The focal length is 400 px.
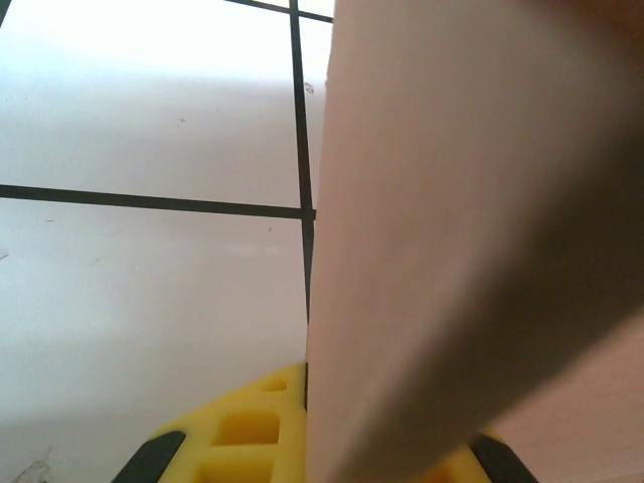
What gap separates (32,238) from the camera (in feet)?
0.33

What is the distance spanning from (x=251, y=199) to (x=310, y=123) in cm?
4.1

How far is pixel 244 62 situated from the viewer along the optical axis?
149 mm

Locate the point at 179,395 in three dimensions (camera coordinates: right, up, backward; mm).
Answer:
(-34, -37, -95)

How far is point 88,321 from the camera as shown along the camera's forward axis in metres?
0.10

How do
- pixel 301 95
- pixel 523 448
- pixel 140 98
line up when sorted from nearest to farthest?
pixel 523 448, pixel 140 98, pixel 301 95

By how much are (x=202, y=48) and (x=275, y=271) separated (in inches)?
3.59

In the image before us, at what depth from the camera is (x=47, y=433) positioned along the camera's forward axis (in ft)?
0.28

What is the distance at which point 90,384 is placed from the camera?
0.299 feet

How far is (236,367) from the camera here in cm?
10.2

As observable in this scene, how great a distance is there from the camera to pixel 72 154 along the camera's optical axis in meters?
0.12

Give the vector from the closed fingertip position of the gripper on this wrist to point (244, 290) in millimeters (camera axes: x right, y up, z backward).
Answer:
(-23, 21, -17)

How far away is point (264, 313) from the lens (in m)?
0.11

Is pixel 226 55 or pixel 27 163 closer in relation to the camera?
pixel 27 163

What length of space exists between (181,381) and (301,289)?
4.0 cm

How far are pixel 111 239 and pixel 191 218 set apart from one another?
0.072 ft

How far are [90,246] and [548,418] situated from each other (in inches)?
4.64

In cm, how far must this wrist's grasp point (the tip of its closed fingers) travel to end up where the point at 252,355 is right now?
2.2

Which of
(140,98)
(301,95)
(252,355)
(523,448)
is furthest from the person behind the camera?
(301,95)

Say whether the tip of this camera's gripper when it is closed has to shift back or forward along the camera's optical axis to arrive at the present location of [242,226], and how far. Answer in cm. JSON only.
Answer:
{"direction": "forward", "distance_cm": 2.6}

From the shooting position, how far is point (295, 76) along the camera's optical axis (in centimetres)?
15.3

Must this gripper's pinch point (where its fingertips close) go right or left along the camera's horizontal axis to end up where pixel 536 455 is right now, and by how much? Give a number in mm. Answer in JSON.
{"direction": "right", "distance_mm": 44}

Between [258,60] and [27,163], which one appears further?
[258,60]

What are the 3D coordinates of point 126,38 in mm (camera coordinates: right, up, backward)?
(-68, 72, -139)

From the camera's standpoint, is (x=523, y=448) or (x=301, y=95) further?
(x=301, y=95)

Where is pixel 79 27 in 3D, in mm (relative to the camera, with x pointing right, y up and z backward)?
(-83, 74, -135)

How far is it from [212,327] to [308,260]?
0.03m
